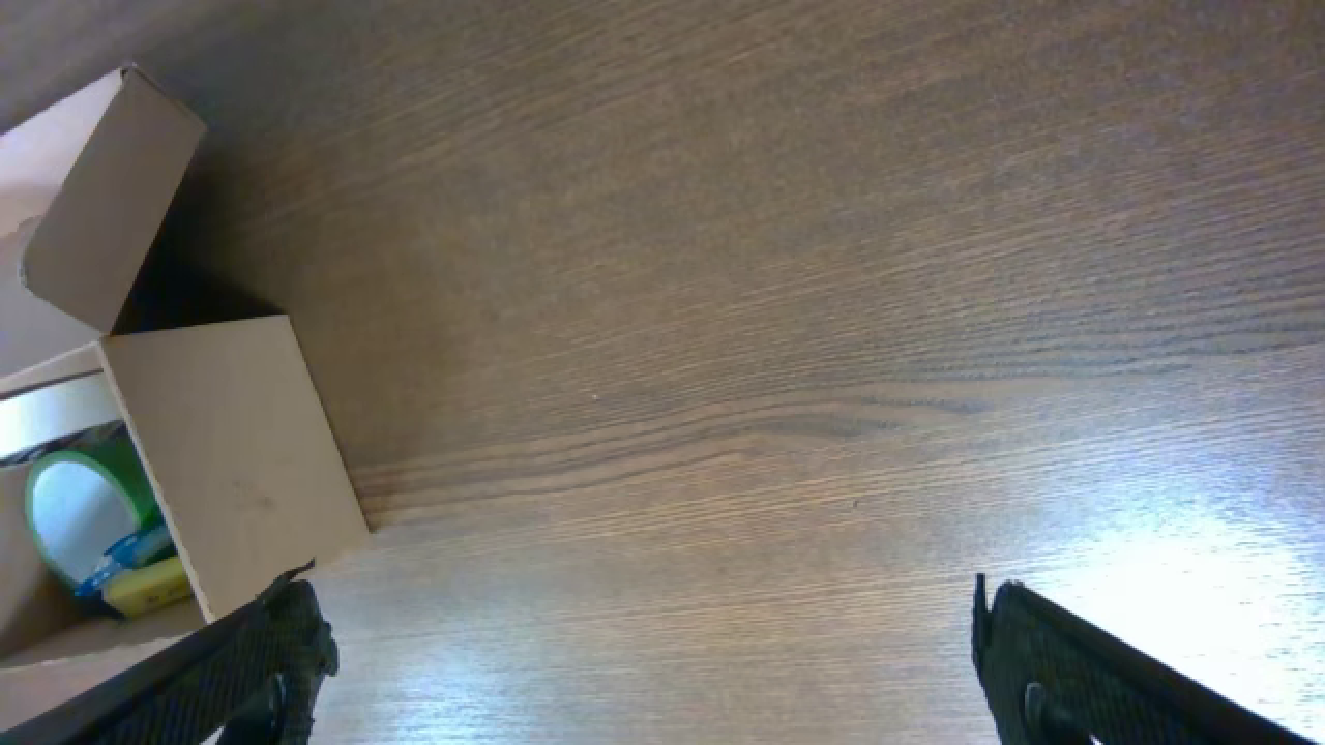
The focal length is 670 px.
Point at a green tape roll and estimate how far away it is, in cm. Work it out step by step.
Pixel: (90, 489)
Opposite edges: (66, 451), (107, 548)
Size in the image = √((107 − 66)² + (548 − 451)²) = 105 px
Physical size ≈ 5.8 cm
Depth = focal length × physical size / size in the image = 670 × 5.8 / 105 = 37.0 cm
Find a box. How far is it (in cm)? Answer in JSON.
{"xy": [210, 394], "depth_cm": 31.2}
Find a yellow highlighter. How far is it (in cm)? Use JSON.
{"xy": [145, 588], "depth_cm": 35.7}
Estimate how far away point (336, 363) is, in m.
0.37
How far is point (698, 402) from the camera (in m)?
0.32
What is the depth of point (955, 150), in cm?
26.6
